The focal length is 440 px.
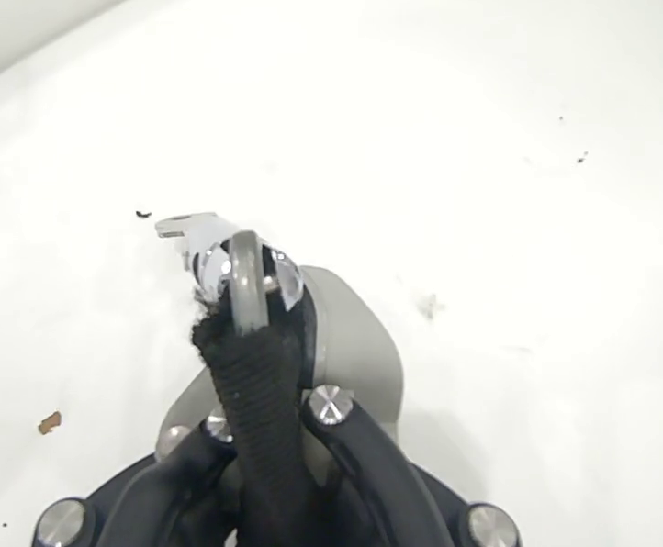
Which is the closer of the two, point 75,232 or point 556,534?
point 556,534

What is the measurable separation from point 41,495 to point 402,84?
211 millimetres

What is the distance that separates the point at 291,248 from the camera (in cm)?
16.6

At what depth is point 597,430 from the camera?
13.0 cm

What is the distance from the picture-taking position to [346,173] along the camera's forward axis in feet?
0.59

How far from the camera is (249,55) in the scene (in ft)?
0.72

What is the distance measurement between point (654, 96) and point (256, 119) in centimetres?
16.4

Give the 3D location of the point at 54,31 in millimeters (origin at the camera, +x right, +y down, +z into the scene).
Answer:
(-158, -138, 240)

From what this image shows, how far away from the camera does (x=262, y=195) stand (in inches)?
7.03

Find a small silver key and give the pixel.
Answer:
(183, 227)

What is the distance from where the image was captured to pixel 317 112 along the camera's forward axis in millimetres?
197

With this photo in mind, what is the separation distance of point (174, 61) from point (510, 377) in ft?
0.69

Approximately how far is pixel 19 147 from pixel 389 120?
177 millimetres

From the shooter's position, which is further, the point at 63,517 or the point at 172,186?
the point at 172,186

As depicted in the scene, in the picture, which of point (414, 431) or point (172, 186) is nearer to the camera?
point (414, 431)

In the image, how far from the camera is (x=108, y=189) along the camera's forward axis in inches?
7.37

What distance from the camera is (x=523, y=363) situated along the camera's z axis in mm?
140

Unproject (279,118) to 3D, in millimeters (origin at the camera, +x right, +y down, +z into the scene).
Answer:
(-24, -67, 197)
